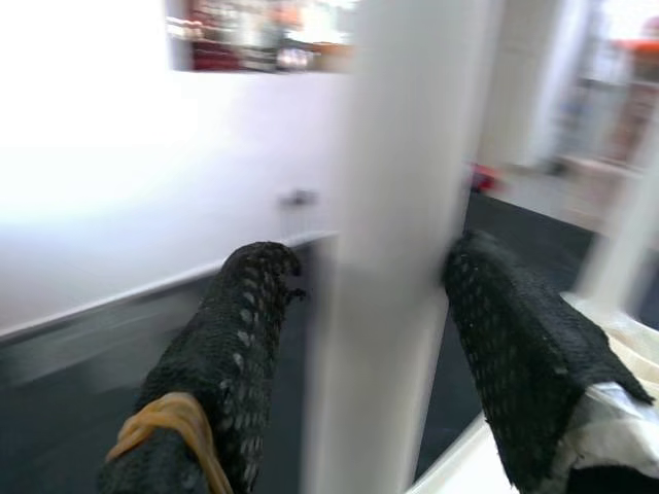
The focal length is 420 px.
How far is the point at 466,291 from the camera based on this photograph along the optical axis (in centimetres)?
8.1

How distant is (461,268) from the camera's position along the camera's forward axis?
8.6cm

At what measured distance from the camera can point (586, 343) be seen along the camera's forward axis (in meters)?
0.059

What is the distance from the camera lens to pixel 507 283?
71 mm

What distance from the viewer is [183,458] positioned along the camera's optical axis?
0.142m

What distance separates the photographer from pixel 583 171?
0.995 metres

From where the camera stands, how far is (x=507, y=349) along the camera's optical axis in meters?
0.065

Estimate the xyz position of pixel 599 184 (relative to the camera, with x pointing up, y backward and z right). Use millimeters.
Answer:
(136, -980, 637)

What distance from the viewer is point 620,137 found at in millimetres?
967

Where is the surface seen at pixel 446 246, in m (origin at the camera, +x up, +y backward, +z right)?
(-0.001, -0.098, 0.027)

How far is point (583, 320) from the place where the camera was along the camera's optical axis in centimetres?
6.2

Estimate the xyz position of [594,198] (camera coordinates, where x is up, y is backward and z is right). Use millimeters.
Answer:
(106, -988, 630)

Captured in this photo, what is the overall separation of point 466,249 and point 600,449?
0.041 meters
